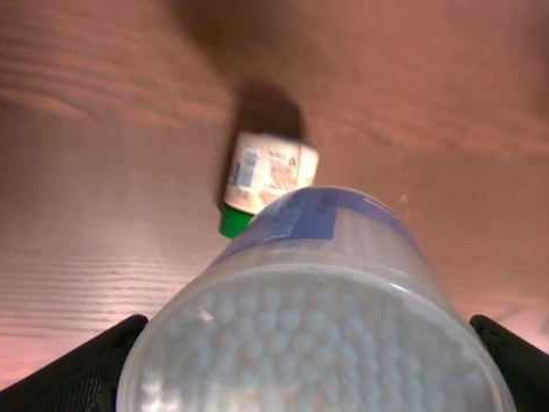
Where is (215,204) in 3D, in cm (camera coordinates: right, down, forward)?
(-5.1, -0.2, 33.1)

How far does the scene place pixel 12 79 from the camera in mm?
286

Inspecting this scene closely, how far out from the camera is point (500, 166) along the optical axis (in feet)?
1.29

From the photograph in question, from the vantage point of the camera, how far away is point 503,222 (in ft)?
1.33

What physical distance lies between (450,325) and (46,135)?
31.6 centimetres

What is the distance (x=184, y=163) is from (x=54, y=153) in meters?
0.10

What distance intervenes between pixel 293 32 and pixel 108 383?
31.4cm

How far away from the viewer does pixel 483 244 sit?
15.87 inches

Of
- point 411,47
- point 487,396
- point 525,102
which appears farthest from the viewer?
point 525,102

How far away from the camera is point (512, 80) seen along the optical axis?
1.254 feet

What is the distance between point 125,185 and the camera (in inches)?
12.32

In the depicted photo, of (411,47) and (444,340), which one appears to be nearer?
(444,340)

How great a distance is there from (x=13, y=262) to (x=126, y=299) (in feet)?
0.29

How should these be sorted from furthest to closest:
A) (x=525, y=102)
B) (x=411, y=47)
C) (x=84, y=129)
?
(x=525, y=102) > (x=411, y=47) > (x=84, y=129)

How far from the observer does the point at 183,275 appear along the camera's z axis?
1.094ft

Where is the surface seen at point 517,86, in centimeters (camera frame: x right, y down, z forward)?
(26.6, -13.1, 38.5)

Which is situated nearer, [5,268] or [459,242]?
[5,268]

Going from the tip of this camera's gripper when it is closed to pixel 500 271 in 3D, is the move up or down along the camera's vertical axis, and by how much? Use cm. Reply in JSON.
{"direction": "down", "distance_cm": 4.3}

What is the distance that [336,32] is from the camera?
0.33 m

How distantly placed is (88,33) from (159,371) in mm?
293

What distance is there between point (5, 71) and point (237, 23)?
0.18m

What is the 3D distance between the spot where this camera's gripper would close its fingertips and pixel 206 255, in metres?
0.25

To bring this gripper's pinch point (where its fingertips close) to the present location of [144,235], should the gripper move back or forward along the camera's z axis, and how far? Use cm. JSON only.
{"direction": "forward", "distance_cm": 22.7}

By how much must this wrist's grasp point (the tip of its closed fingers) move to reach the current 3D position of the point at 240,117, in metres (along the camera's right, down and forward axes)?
(-0.035, -0.111, 0.230)

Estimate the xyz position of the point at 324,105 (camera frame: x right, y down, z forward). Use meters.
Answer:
(0.047, -0.092, 0.341)

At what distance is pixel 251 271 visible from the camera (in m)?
0.08
